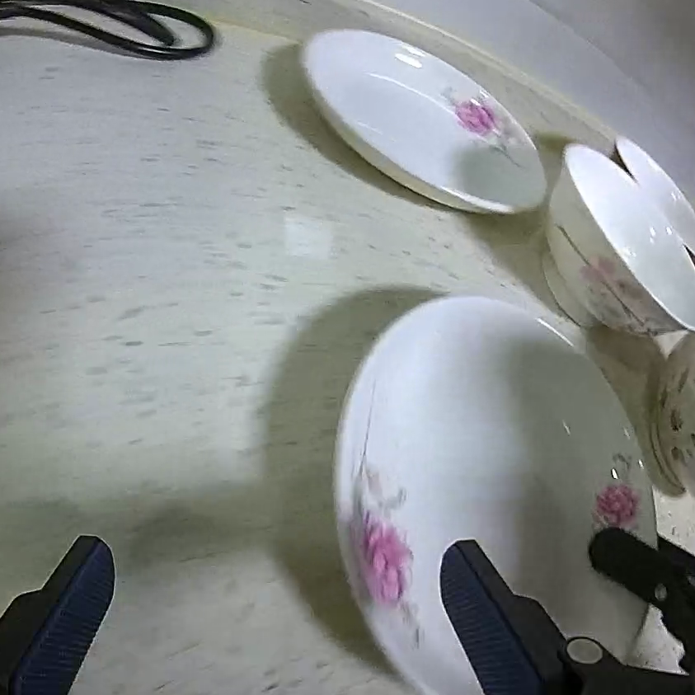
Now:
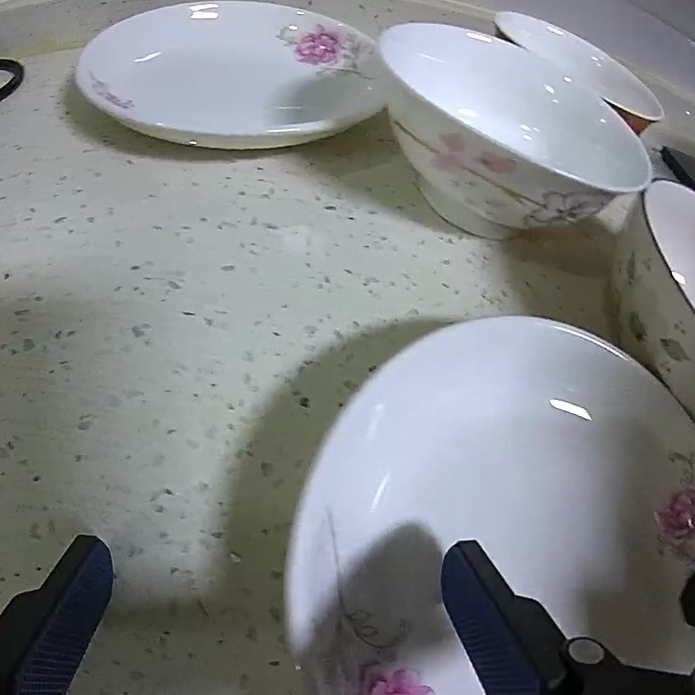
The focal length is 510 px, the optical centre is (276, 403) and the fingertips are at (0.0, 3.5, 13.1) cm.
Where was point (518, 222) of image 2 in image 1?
[615, 326]
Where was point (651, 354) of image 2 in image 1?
[680, 440]
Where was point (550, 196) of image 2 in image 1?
[649, 319]
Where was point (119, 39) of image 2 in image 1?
[338, 51]
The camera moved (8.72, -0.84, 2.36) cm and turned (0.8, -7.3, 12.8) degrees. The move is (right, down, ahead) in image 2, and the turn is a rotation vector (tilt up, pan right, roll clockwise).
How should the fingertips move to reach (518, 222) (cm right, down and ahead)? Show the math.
In image 1: (615, 326)
Lens distortion: too large to triangulate
Depth by eye ≈ 15.1 cm
Right of the camera ≈ 8.2 cm
Down from the camera ≈ -6.1 cm
Offset = (right, down, depth) - fingertips = (8.2, -6.1, 15.1) - (0.0, 3.5, 13.1) = (8.2, -9.6, 2.0) cm
If I closed now, would that point be between the fingertips? no
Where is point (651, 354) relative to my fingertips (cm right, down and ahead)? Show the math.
In image 1: (680, 440)
Lens distortion: too large to triangulate
Depth by eye ≈ 13.0 cm
Right of the camera ≈ 12.0 cm
Down from the camera ≈ -1.6 cm
Offset = (right, down, depth) - fingertips = (12.0, -1.6, 13.0) - (0.0, 3.5, 13.1) = (12.0, -5.1, -0.1) cm
If I closed now, would that point be between the fingertips? no
